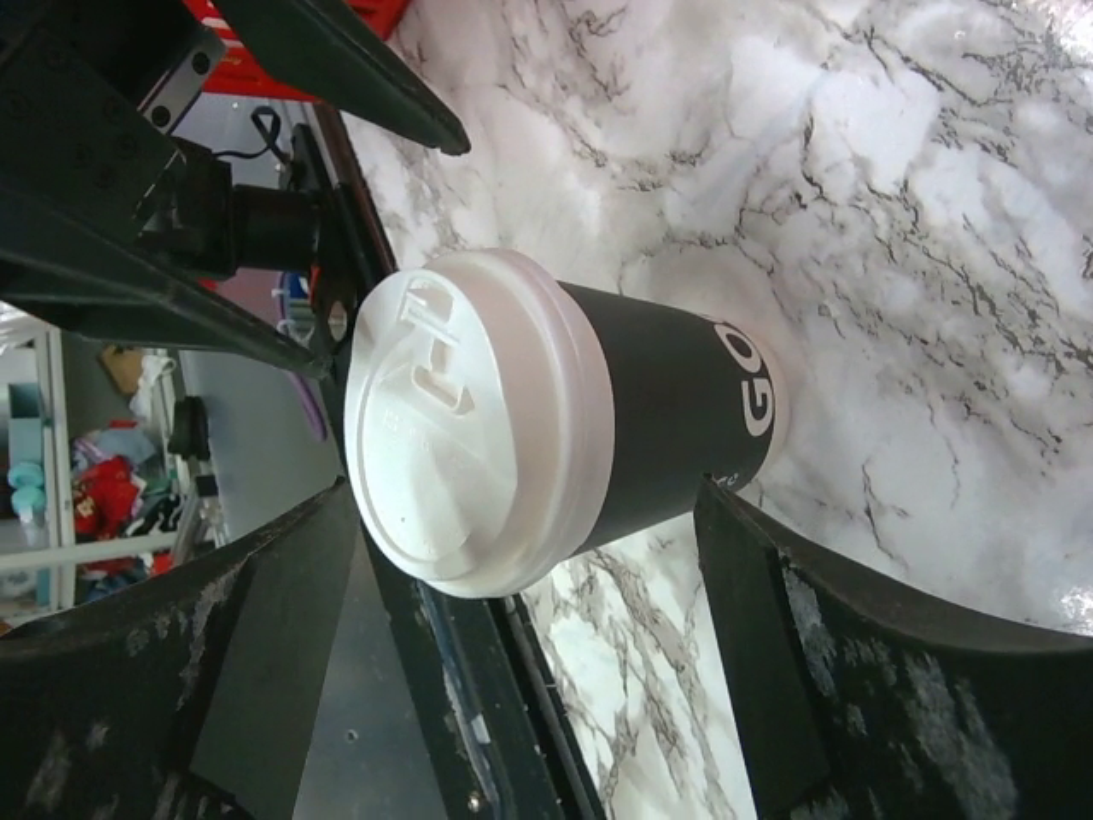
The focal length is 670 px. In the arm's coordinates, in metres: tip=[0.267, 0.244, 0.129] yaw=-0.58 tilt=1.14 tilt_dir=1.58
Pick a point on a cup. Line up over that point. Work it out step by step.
Cup: at (564, 433)
Spot straight below the gripper: (527, 501)
Error right in the image ≈ 0.007 m
Error up in the image ≈ 0.015 m
Image right, in the arm's axes = (cos(yaw), sin(yaw)) = (cos(-0.58), sin(-0.58)) = (0.836, -0.548)
Image up, in the arm's axes = (-sin(yaw), cos(yaw)) = (0.548, 0.836)
Move = error right * image right + error up * image up = 0.007 * (0.836, -0.548) + 0.015 * (0.548, 0.836) = (0.014, 0.009) m
New position = tip + move = (0.267, 0.244) + (0.014, 0.009) = (0.281, 0.253) m
Length of the move = sqrt(0.014^2 + 0.009^2) = 0.017 m
Lined up before moving (within 0.02 m)? 0.017 < 0.02, so yes
